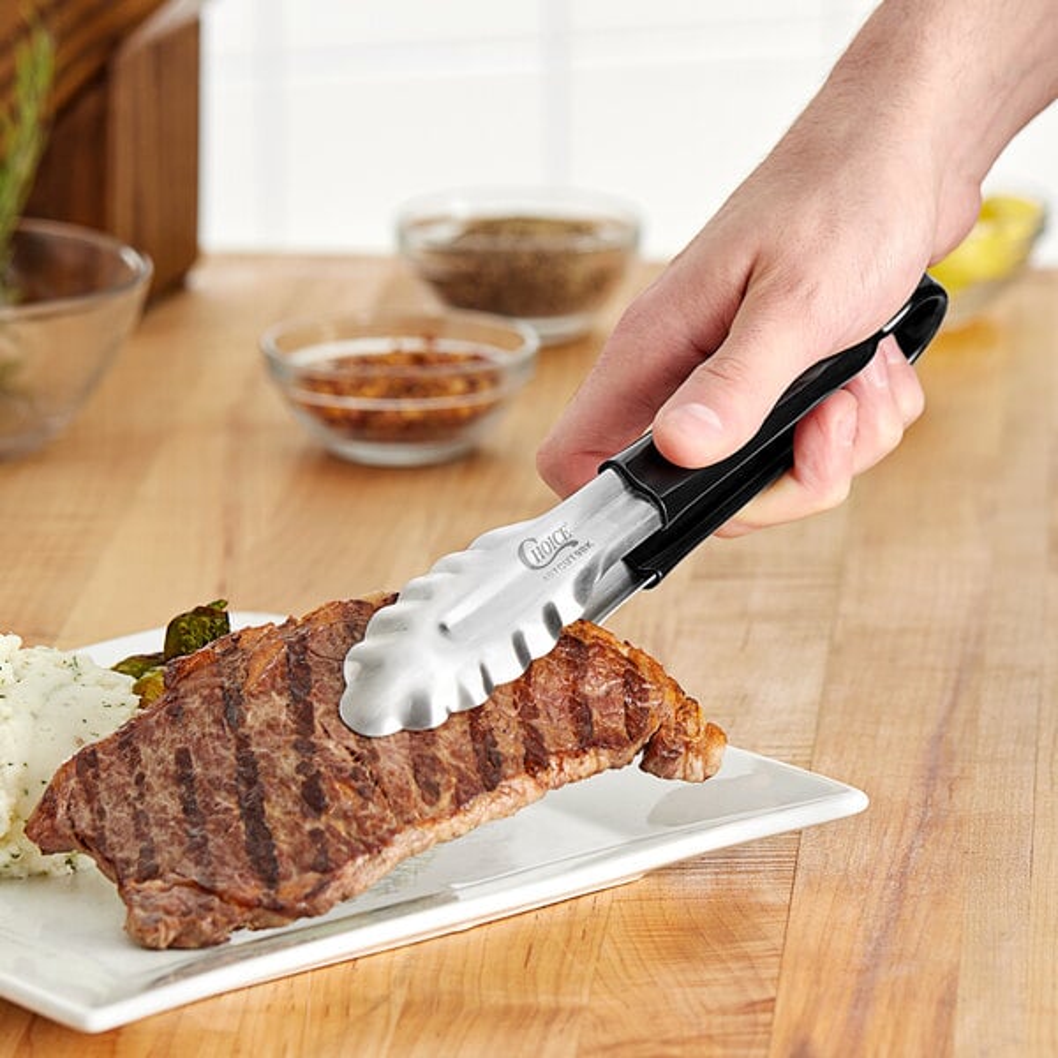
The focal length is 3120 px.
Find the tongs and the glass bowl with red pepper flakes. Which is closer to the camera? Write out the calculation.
Tongs: at (579, 558), depth ≈ 94.8 cm
Glass bowl with red pepper flakes: at (399, 379), depth ≈ 132.3 cm
Compare the depths: 94.8 < 132.3
Closer to the camera: tongs
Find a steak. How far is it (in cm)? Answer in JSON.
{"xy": [328, 787], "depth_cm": 92.1}
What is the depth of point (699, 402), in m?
0.977
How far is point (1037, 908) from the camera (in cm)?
96.9
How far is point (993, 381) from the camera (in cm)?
143.2
